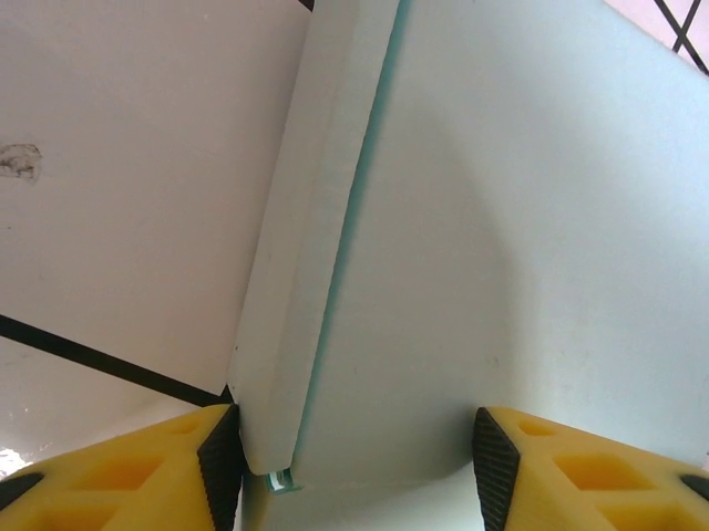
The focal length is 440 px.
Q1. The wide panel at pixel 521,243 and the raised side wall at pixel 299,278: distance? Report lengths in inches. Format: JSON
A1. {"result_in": 2.2}

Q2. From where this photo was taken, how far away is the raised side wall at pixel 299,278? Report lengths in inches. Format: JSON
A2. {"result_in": 3.2}

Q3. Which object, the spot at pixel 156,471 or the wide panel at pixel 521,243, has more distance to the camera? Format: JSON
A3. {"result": "wide panel at pixel 521,243"}

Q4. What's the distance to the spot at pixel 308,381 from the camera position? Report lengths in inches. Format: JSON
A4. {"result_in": 3.3}

